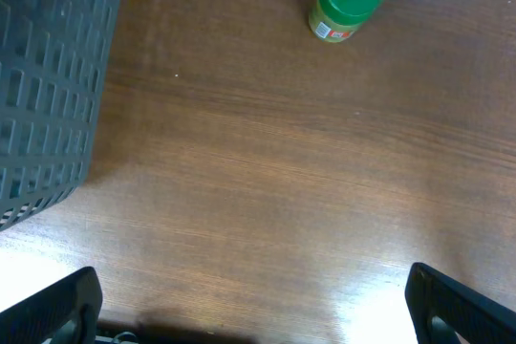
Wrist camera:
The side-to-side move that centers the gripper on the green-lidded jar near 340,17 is 94 millimeters right.
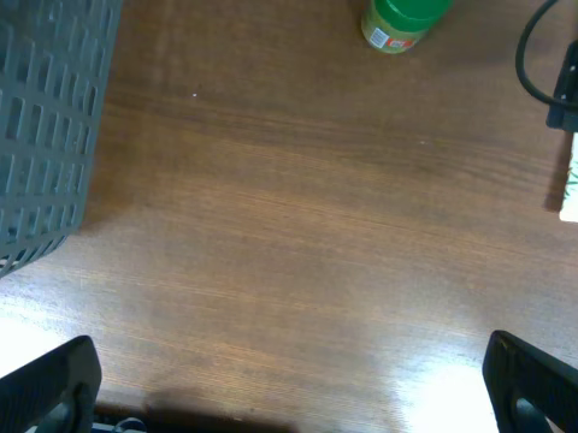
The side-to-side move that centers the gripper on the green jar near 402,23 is 95 millimeters right.
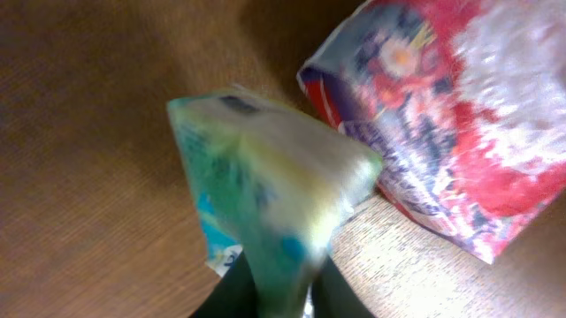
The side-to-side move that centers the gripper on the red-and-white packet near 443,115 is 64 millimeters right.
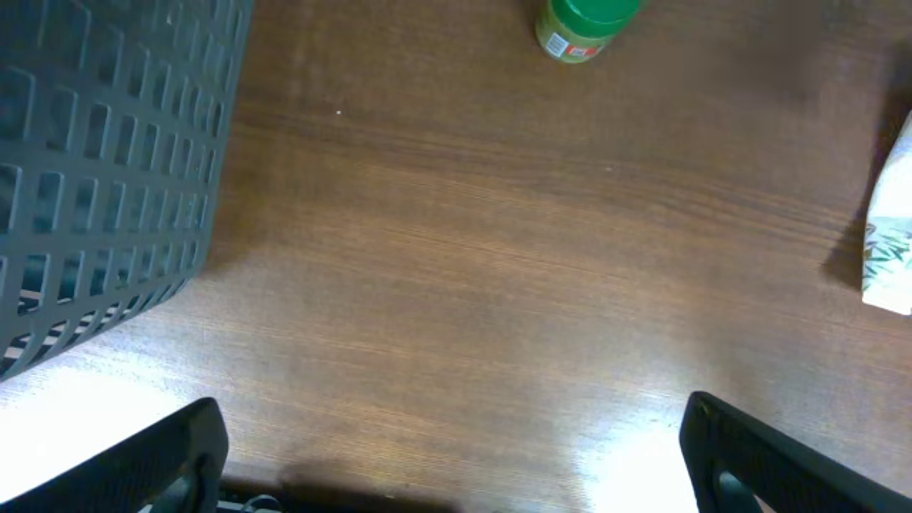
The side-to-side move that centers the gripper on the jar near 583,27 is 94 millimeters right.
